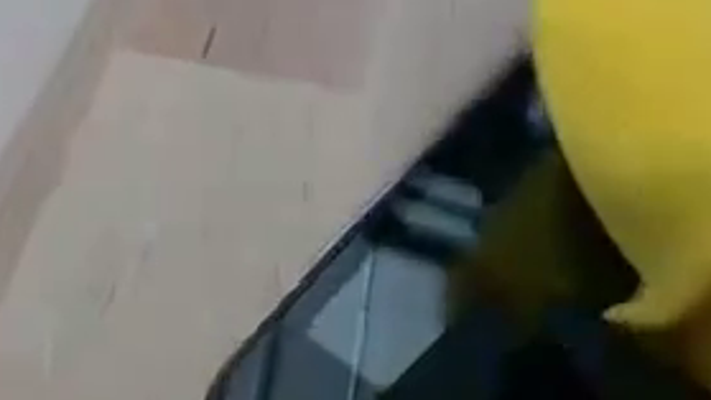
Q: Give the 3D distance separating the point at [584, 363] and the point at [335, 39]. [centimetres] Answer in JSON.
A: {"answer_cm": 6.9}
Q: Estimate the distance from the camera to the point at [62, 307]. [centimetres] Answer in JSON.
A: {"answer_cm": 11.1}
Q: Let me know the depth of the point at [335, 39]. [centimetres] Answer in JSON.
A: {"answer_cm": 13.3}
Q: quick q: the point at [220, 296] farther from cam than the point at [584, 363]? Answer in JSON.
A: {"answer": true}
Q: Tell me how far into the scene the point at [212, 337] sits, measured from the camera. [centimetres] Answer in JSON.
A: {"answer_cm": 10.9}
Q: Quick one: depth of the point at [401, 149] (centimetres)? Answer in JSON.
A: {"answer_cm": 12.4}
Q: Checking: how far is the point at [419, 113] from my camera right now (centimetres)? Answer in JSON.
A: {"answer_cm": 12.7}
